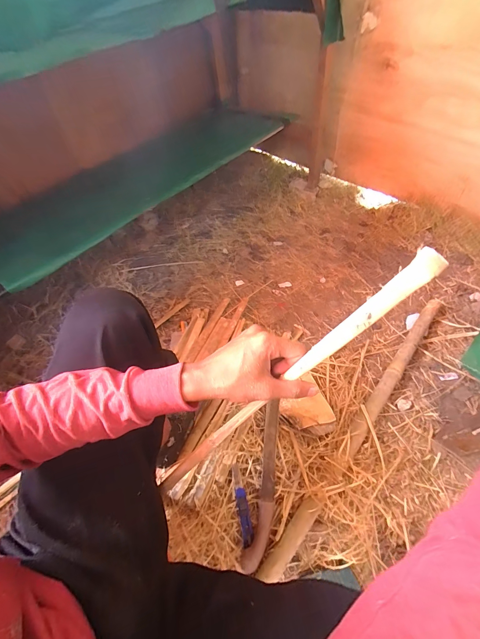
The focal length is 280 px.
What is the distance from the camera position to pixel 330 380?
32.24 inches

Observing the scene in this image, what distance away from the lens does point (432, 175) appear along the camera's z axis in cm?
119.8

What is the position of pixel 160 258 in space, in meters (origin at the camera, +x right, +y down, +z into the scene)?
(-0.329, -0.254, 1.174)

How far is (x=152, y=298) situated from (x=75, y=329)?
0.71m

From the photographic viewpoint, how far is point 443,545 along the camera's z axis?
19.8 centimetres

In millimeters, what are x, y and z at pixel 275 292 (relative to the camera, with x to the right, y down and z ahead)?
(132, -102, 1067)

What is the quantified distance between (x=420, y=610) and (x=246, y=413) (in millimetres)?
204

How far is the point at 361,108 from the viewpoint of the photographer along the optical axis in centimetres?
124.4

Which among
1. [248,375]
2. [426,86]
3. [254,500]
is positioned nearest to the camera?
[248,375]

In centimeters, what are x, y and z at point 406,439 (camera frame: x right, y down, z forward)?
(42.5, 30.6, 72.7)

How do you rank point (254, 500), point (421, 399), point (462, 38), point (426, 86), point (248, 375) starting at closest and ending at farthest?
point (248, 375)
point (254, 500)
point (421, 399)
point (462, 38)
point (426, 86)

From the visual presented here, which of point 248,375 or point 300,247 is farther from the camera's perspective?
point 300,247

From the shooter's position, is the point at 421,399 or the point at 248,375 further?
the point at 421,399

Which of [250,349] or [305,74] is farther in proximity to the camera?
[305,74]

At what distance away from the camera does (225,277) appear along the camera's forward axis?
3.640ft

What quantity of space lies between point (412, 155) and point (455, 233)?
401 millimetres

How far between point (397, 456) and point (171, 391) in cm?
66.2

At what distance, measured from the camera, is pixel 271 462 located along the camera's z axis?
27.42 inches

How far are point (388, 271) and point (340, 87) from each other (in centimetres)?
83.2

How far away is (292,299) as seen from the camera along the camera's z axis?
1.05 m

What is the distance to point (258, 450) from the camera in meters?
0.70

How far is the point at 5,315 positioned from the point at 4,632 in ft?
3.41

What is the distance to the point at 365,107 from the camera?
4.056 feet
